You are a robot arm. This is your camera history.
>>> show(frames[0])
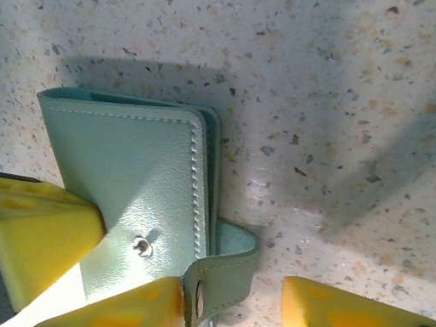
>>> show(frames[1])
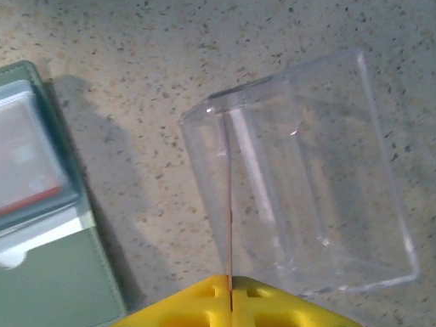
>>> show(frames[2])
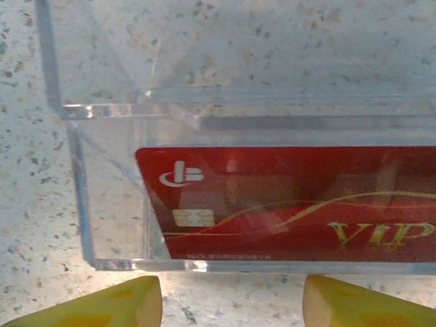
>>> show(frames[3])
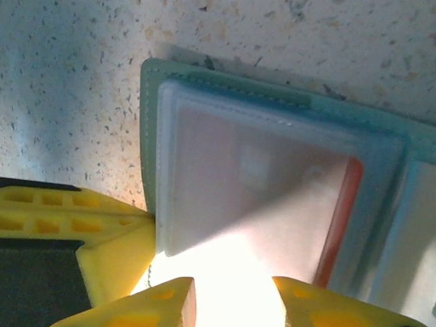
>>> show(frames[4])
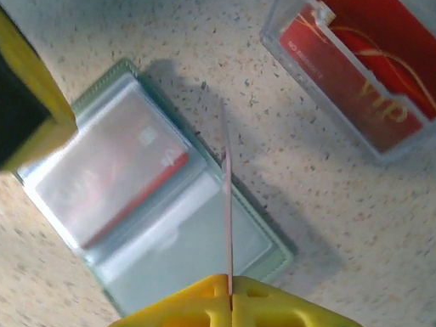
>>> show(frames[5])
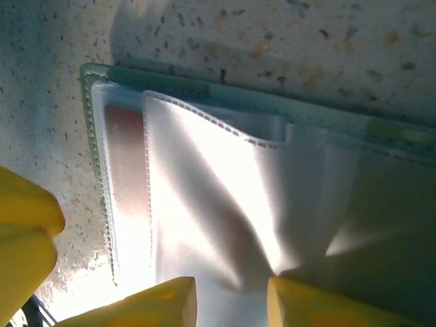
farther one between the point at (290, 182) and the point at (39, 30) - The point at (39, 30)
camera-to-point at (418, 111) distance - 6 cm
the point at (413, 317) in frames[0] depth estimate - 6 cm
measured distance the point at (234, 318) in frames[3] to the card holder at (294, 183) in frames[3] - 6 cm
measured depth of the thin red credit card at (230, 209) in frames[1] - 20 cm
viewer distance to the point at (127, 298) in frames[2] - 8 cm
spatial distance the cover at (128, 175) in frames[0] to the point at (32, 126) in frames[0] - 8 cm
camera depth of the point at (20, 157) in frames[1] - 18 cm
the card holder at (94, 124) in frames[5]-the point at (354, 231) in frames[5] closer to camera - The point at (354, 231) in frames[5]
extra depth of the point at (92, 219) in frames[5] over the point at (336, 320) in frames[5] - 10 cm
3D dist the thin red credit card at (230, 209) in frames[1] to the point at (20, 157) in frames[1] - 12 cm
